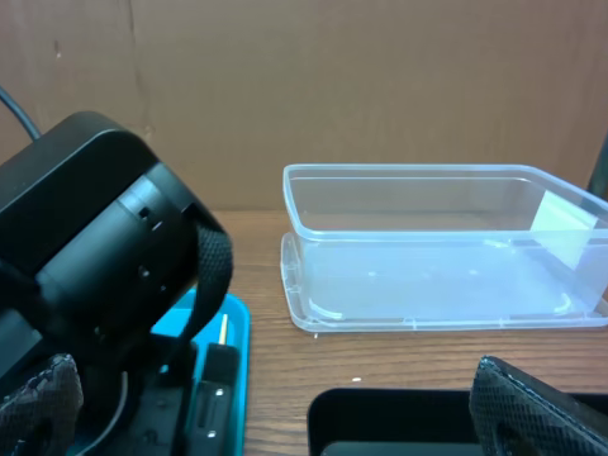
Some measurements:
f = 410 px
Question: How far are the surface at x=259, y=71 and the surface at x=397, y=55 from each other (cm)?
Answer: about 18.6 centimeters

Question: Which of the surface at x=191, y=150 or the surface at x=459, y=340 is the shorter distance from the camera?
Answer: the surface at x=459, y=340

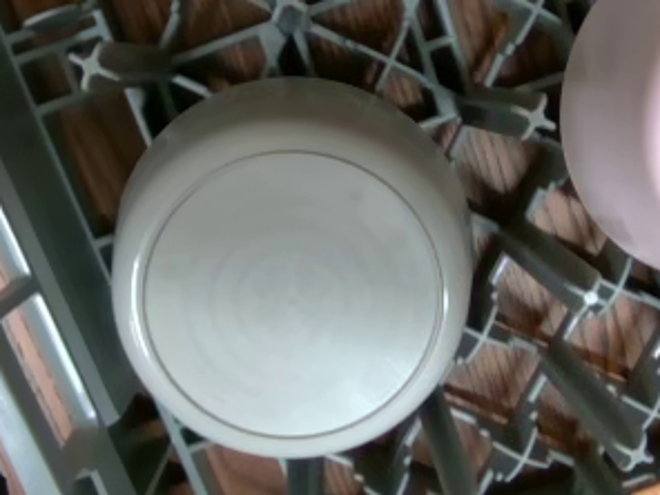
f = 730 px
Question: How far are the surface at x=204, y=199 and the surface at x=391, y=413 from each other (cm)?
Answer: about 7.9 centimeters

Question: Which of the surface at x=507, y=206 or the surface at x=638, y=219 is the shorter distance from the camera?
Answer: the surface at x=638, y=219

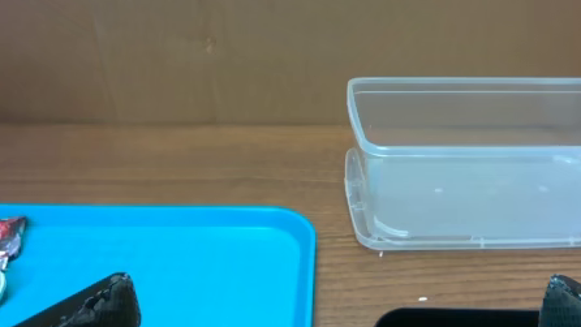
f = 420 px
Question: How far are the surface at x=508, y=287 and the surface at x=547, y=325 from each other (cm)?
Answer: about 28.5 centimeters

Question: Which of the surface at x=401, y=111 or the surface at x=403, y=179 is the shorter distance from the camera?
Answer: the surface at x=403, y=179

